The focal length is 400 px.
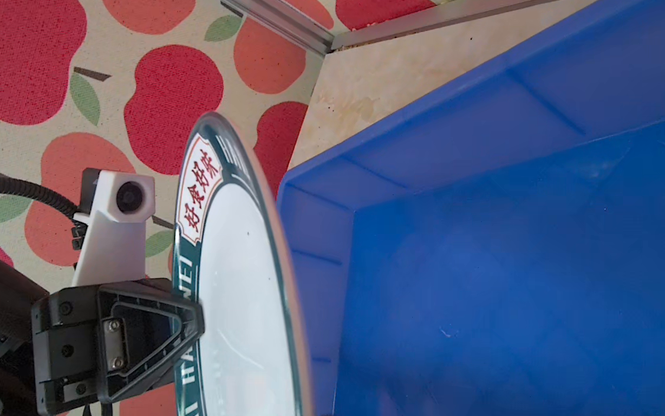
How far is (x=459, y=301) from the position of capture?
30.7 cm

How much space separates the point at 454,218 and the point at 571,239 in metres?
0.09

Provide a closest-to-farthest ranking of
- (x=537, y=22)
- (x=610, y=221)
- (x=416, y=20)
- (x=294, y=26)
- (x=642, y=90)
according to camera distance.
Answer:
1. (x=642, y=90)
2. (x=610, y=221)
3. (x=537, y=22)
4. (x=416, y=20)
5. (x=294, y=26)

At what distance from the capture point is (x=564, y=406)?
9.34 inches

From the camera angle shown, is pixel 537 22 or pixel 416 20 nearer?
pixel 537 22

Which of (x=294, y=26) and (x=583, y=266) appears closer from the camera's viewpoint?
(x=583, y=266)

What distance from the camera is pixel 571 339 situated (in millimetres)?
244

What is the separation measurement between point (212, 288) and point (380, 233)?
0.785 feet

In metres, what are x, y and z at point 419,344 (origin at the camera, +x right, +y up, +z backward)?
(0.069, -0.103, -0.325)

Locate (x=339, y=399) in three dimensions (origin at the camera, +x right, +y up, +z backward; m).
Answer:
(0.005, -0.174, -0.384)

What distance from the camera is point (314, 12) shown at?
0.62m

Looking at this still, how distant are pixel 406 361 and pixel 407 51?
12.53 inches

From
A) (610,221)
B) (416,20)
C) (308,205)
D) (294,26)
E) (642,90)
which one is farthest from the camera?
(294,26)

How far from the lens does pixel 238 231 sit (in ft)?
0.49

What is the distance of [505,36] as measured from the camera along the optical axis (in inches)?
13.95

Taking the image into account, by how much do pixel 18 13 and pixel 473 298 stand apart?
62.0 cm

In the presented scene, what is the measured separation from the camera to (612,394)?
22.2cm

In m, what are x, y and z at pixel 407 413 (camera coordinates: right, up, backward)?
(0.058, -0.152, -0.316)

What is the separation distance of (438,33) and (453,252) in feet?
0.75

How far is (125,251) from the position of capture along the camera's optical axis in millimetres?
267

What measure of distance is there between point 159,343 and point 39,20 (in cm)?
49.4

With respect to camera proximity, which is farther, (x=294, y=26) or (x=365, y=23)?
(x=294, y=26)

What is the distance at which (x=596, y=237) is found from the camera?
0.25 meters
